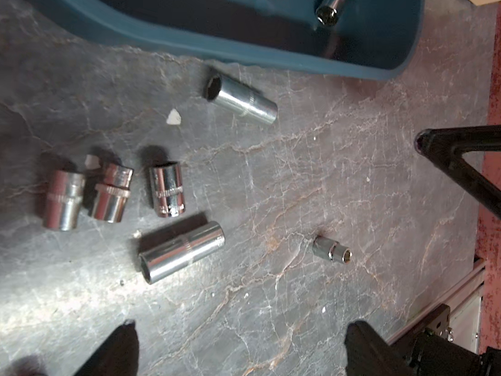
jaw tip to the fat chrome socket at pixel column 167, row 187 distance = 85 millimeters
